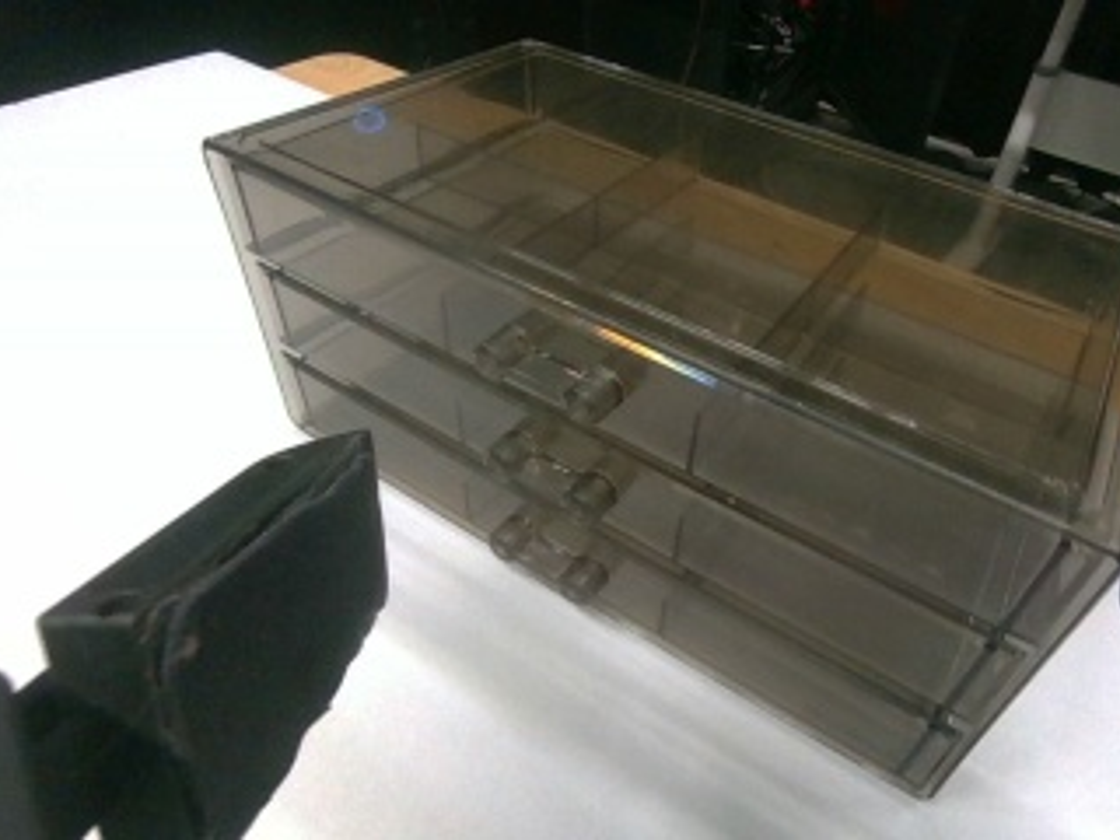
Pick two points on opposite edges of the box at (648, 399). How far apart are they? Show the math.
Physical size: about 16.3 cm
Edge pixels: (581, 605), (743, 110)
Size in the image = sqrt((743 - 581)^2 + (605 - 110)^2) = 521 px
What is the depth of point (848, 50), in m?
1.76
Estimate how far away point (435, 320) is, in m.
0.19
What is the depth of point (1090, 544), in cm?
12.6
